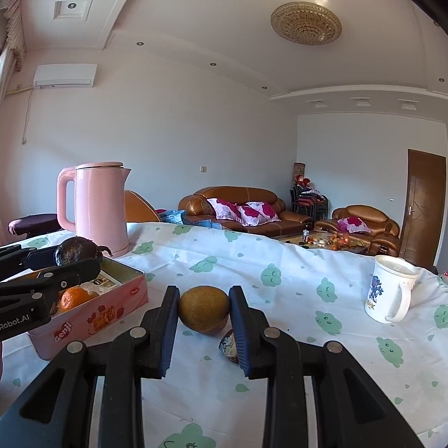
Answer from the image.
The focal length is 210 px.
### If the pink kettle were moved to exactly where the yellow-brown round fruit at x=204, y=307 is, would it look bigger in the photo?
yes

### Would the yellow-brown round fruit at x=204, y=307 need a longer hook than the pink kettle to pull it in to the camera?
no

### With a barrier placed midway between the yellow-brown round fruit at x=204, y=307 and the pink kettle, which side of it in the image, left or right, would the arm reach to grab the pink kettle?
left

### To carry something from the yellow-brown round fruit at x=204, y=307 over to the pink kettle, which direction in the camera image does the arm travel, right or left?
left

